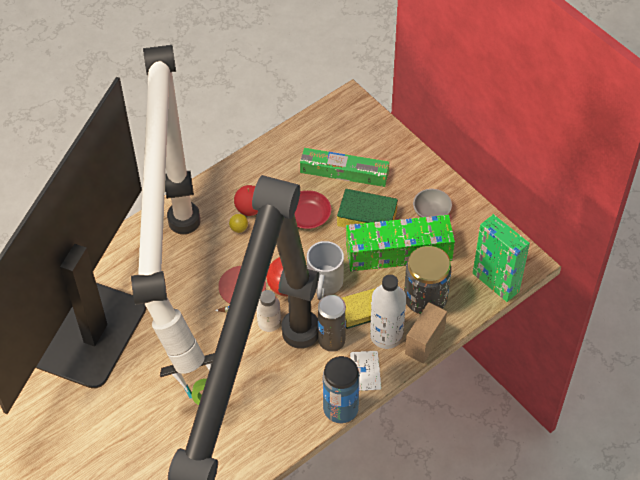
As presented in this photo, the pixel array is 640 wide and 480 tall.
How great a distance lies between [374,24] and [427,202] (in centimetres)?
170.8

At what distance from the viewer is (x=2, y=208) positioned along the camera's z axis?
3.911 meters

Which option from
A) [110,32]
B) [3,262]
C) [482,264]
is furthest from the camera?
[110,32]

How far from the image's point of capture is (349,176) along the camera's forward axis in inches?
109.57

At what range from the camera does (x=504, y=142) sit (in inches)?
112.38

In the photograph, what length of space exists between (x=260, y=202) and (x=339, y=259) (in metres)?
0.592

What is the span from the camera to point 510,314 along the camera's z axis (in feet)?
10.755

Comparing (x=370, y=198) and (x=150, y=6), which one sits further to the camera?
(x=150, y=6)

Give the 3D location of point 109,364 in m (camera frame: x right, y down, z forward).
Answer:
(-0.412, 0.243, 2.531)

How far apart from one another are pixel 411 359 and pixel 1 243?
1728 millimetres

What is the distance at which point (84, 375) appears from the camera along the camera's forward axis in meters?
2.517

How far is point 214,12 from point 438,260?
6.908 feet

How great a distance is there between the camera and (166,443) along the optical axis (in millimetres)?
2443

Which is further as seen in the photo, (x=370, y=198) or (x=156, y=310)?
(x=370, y=198)

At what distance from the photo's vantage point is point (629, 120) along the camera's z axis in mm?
2449

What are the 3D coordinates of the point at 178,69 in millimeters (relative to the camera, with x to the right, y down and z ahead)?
(-462, -557, 4229)

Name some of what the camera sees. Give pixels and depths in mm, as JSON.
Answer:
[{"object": "card", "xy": [367, 369], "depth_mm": 2530}, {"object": "bottle", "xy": [268, 312], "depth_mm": 2526}]

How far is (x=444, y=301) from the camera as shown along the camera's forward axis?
2585 millimetres
